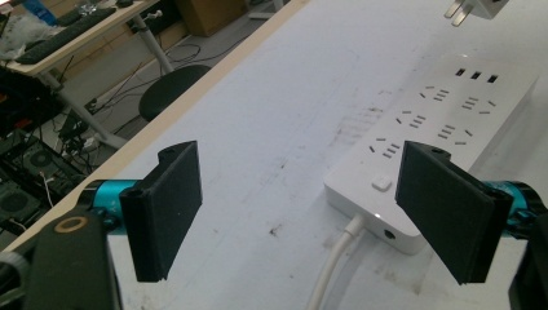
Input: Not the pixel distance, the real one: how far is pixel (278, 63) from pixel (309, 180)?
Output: 9.6 in.
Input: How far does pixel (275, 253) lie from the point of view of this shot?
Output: 9.4 in.
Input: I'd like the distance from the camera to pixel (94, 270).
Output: 2.0 in.
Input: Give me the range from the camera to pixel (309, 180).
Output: 11.0 in.
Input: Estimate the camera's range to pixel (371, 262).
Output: 8.4 in.
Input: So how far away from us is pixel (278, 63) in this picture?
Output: 17.7 in.
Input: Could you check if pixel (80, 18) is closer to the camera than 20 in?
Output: No.
